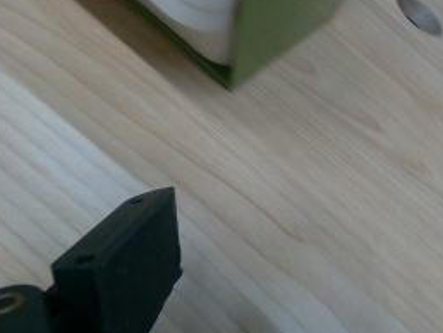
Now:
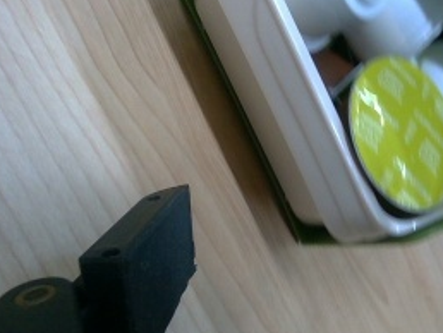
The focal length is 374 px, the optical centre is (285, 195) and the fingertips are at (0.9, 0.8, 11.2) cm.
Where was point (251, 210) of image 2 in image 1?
[163, 74]
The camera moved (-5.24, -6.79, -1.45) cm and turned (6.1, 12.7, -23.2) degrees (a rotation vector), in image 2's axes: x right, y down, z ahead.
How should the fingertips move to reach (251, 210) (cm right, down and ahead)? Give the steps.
Match in image 1: (163, 74)
Lens distortion: small
Without the rotation = (163, 74) rotated by (-6.1, -12.7, 23.2) degrees = (127, 51)
Parallax in y = 51 - 210 = -159 px
Pixels from centre = 51 - 195 = -144 px
Depth = (focal length × move down - pixels from centre × move ahead) / parallax = (374 × (-6.79) - (-144) × (-1.45)) / (-159) = (-2539.46 - 208.8) / (-159) = -2748.26 / (-159) = 17.3 cm
Right of the camera = (x - centre x) × depth / focal length = (251 - 285) × 17.3 / 374 = -1.6 cm
Down from the camera = (y - centre y) × depth / focal length = (210 - 195) × 17.3 / 374 = 0.7 cm
Offset = (right, down, depth) - fingertips = (-1.6, 0.7, 17.3) - (0.9, 0.8, 11.2) = (-2.5, -0.1, 6.1) cm
Is that point where the fingertips would close? no
